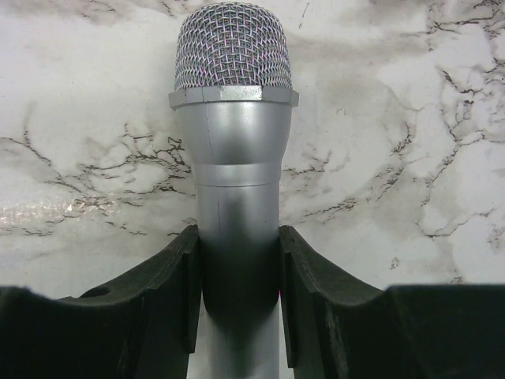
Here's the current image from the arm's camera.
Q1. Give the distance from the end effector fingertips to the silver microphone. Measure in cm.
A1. About 6.8 centimeters from the silver microphone.

